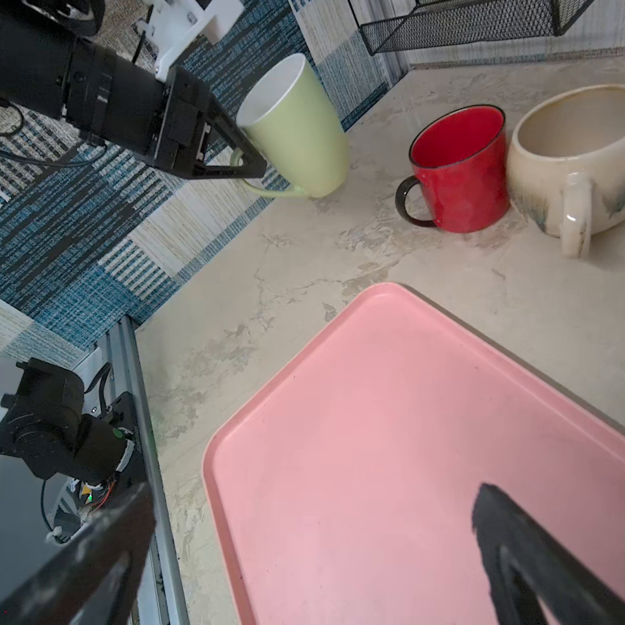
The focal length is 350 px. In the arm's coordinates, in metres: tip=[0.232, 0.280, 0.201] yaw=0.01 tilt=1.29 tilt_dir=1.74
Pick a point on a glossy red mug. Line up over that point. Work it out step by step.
Glossy red mug: at (458, 168)
Going straight down, the gripper lands at: (455, 601)
Error right in the picture: about 0.099 m
Error up in the picture: about 0.274 m
Picture right, in the arm's axes = (cos(yaw), sin(yaw)) = (cos(0.01), sin(0.01)) = (1.000, 0.010)
Picture up, in the arm's axes = (-sin(yaw), cos(yaw)) = (-0.010, 1.000)
Move = error right * picture right + error up * picture up = 0.099 * (1.000, 0.010) + 0.274 * (-0.010, 1.000) = (0.096, 0.275) m
Goal = tip + move = (0.232, 0.280) + (0.096, 0.275) = (0.328, 0.555) m
Length of the move = sqrt(0.096^2 + 0.275^2) = 0.291 m
Lined up before the move (within 0.02 m)? 0.291 >= 0.02, so no
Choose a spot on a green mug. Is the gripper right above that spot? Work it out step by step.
Green mug: at (292, 125)
Going straight down, the gripper lands at: (455, 601)
Error right in the picture: about -0.020 m
Error up in the picture: about 0.292 m
Picture right, in the arm's axes = (cos(yaw), sin(yaw)) = (cos(0.01), sin(0.01)) = (1.000, 0.010)
Picture up, in the arm's axes = (-sin(yaw), cos(yaw)) = (-0.010, 1.000)
Move = error right * picture right + error up * picture up = -0.020 * (1.000, 0.010) + 0.292 * (-0.010, 1.000) = (-0.023, 0.292) m
Goal = tip + move = (0.232, 0.280) + (-0.023, 0.292) = (0.209, 0.572) m
Length of the move = sqrt((-0.023)^2 + 0.292^2) = 0.293 m
Lined up (within 0.02 m)? 0.293 >= 0.02, so no
